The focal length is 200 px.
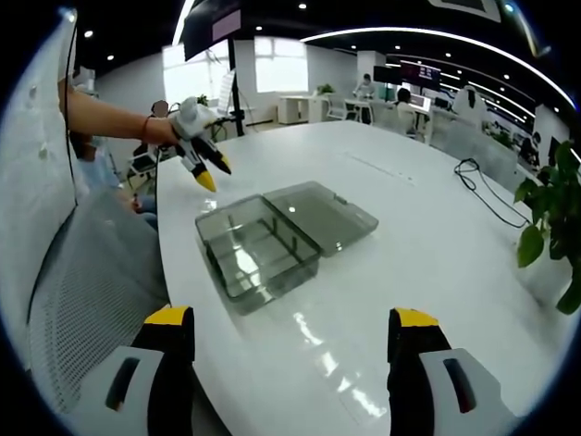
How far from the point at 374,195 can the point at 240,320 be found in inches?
13.85

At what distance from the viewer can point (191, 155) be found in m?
0.338

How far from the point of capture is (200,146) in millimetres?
394

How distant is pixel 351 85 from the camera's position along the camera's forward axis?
506.9 centimetres

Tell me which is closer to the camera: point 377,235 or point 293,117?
point 377,235

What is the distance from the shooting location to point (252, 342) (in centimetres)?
17.3

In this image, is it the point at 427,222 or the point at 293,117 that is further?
the point at 293,117

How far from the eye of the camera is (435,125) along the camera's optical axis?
119.4 cm

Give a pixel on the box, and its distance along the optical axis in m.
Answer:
(259, 252), 0.277 m

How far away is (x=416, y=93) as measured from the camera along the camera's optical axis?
1942 mm

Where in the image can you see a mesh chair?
(88,275)

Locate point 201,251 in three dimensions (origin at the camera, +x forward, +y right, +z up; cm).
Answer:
(28.2, -14.0, -5.1)

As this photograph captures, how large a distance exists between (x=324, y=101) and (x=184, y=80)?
321.0 cm

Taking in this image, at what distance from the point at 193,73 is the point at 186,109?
15.570ft

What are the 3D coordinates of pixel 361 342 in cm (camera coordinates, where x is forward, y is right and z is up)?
(16.7, 7.5, -13.0)

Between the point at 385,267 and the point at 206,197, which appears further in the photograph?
the point at 206,197

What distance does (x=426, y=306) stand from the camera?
0.186 metres

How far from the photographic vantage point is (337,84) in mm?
4865

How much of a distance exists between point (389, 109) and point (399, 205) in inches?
75.24
